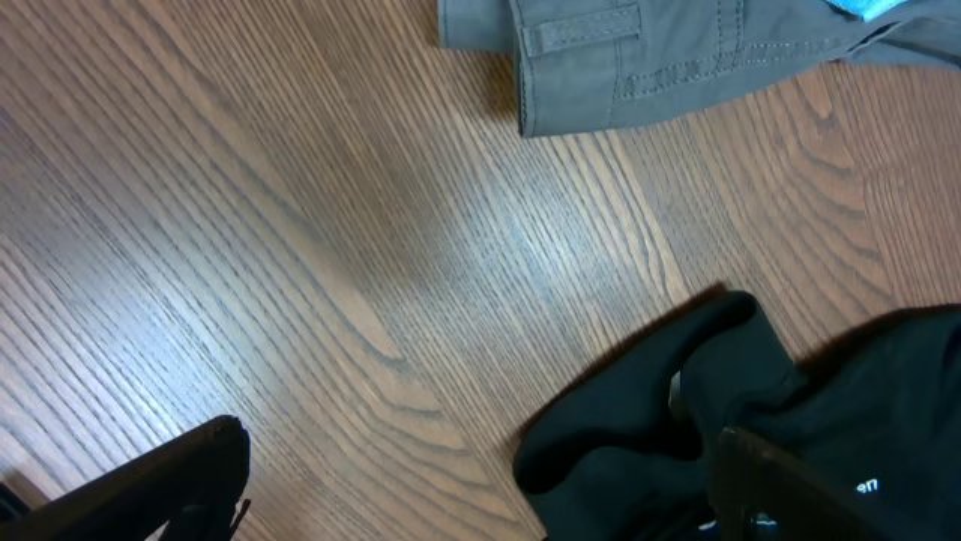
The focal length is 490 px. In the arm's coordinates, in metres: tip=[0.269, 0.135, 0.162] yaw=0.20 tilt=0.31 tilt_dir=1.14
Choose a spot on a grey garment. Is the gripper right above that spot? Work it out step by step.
Grey garment: at (628, 62)
Spot straight below the gripper: (422, 269)
Offset right in the image ≈ 0.078 m
Offset up in the image ≈ 0.094 m
Image right, in the arm's axes = (cos(yaw), sin(yaw)) = (cos(0.20), sin(0.20)) = (0.980, 0.199)
Image up, in the arm's axes = (-sin(yaw), cos(yaw)) = (-0.199, 0.980)
Move = offset right × image right + offset up × image up = 0.078 × (0.980, 0.199) + 0.094 × (-0.199, 0.980) = (0.058, 0.108) m
Target = tip + move = (0.269, 0.135) + (0.058, 0.108) = (0.327, 0.243) m
Length of the move = √(0.058² + 0.108²) = 0.123 m
Lined up (within 0.02 m)? 0.123 ≥ 0.02, so no
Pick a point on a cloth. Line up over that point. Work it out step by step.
Cloth: at (862, 418)
Spot straight below the gripper: (422, 269)
Offset right in the image ≈ 0.278 m
Offset up in the image ≈ -0.102 m
Image right, in the arm's axes = (cos(yaw), sin(yaw)) = (cos(0.20), sin(0.20)) = (0.980, 0.199)
Image up, in the arm's axes = (-sin(yaw), cos(yaw)) = (-0.199, 0.980)
Move = offset right × image right + offset up × image up = 0.278 × (0.980, 0.199) + (-0.102) × (-0.199, 0.980) = (0.293, -0.045) m
Target = tip + move = (0.269, 0.135) + (0.293, -0.045) = (0.562, 0.090) m
Length of the move = √(0.293² + (-0.045)²) = 0.296 m
Already lined up (within 0.02 m)? 0.296 ≥ 0.02, so no
